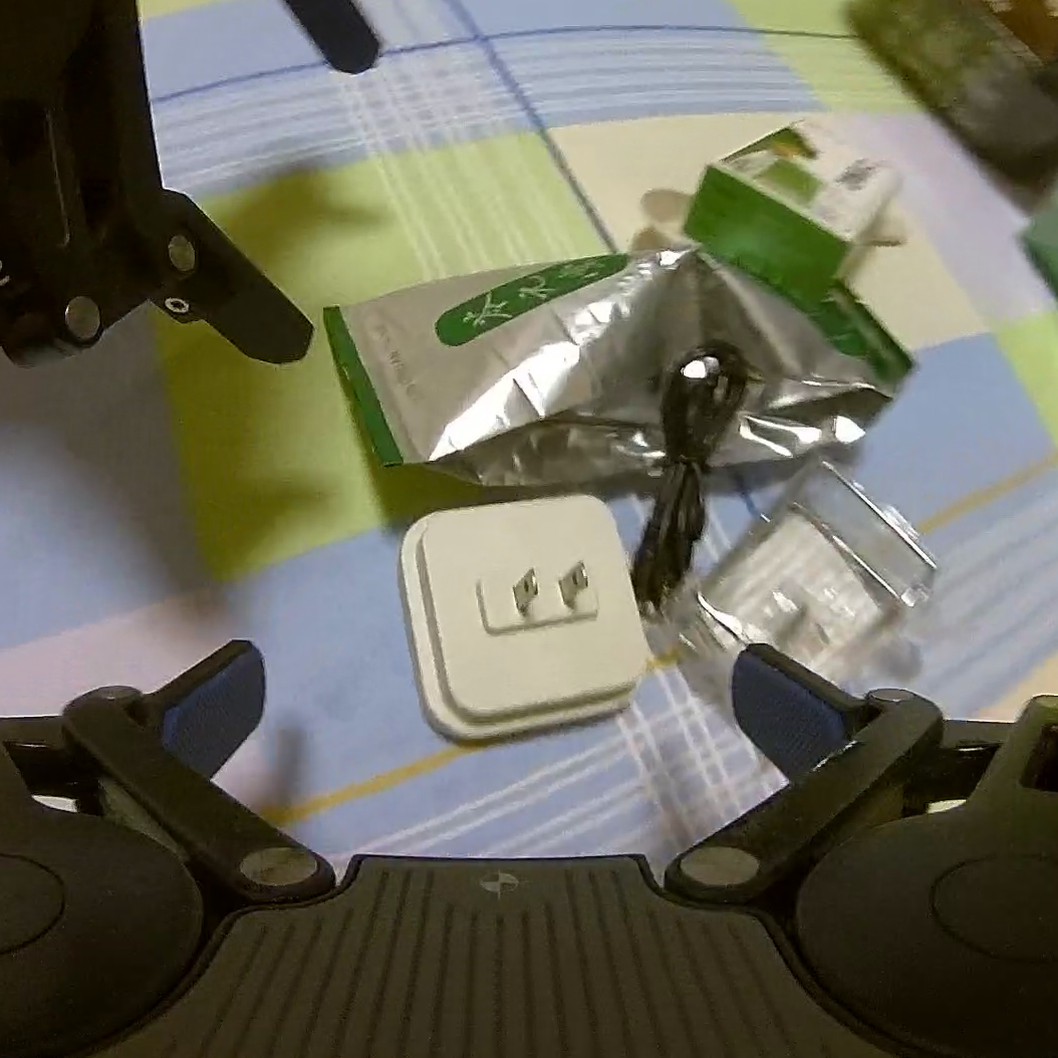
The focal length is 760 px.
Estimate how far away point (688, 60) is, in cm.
33.8
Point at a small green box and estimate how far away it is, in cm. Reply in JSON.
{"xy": [787, 209], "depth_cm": 22.5}
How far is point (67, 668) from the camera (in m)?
0.18
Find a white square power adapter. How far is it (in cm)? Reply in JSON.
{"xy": [519, 593], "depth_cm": 18.6}
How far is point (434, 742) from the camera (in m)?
0.20
